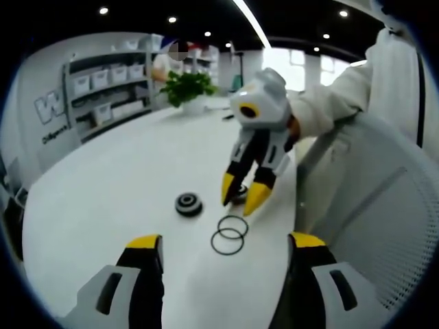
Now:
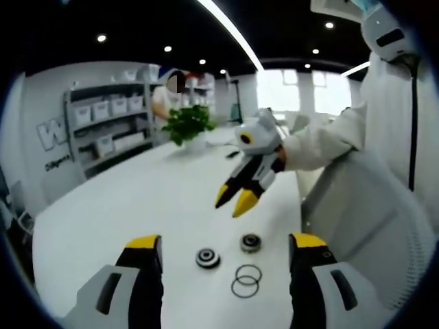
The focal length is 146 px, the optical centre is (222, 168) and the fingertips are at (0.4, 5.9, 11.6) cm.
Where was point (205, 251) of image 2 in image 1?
[186, 195]
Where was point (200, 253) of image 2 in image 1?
[180, 197]
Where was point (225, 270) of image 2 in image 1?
[206, 220]
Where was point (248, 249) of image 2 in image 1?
[235, 198]
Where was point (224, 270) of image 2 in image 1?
[206, 220]
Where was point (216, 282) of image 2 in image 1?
[195, 233]
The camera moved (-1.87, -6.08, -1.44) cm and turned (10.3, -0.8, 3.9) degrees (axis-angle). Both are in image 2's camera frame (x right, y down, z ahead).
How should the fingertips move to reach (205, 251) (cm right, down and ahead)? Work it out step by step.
Same point in image 1: (186, 195)
Lens distortion: too large to triangulate
Depth by eye ~ 23.6 cm
Right of the camera ~ -3.2 cm
Down from the camera ~ 15.1 cm
From the fingertips = (right, down, depth) - fingertips = (-3.2, 15.1, 23.6) - (0.4, 5.9, 11.6) = (-3.6, 9.2, 12.0) cm
Would closing now pinch that exact spot? no
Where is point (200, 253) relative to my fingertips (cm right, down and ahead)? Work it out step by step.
Same point in image 1: (180, 197)
Lens distortion: too large to triangulate
Depth by eye ~ 23.3 cm
Right of the camera ~ -4.0 cm
Down from the camera ~ 15.4 cm
From the fingertips = (right, down, depth) - fingertips = (-4.0, 15.4, 23.3) - (0.4, 5.9, 11.6) = (-4.4, 9.5, 11.7) cm
Would closing now pinch that exact spot? no
